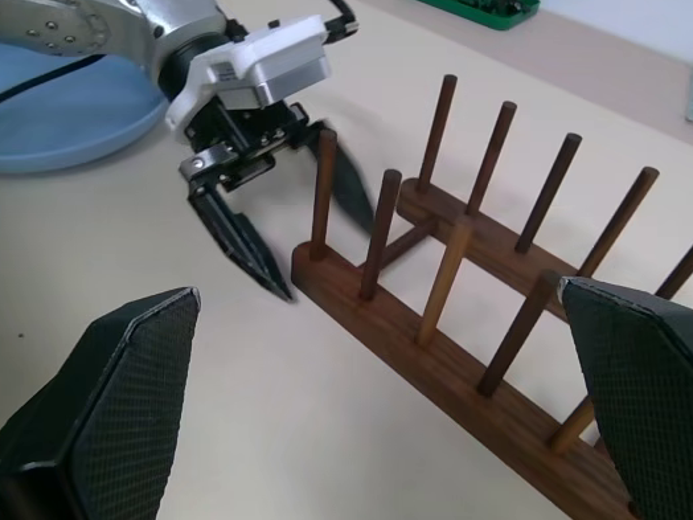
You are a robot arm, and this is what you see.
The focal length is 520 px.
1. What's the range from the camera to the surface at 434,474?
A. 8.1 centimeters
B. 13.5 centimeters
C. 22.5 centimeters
C
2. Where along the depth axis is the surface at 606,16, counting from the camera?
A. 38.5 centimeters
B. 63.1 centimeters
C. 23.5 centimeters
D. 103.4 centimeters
B
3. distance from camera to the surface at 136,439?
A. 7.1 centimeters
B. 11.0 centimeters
A
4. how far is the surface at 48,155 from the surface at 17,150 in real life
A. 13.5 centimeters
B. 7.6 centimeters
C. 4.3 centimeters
C
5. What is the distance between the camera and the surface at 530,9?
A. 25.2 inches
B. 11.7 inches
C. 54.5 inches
A
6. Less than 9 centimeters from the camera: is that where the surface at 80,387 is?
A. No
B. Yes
B
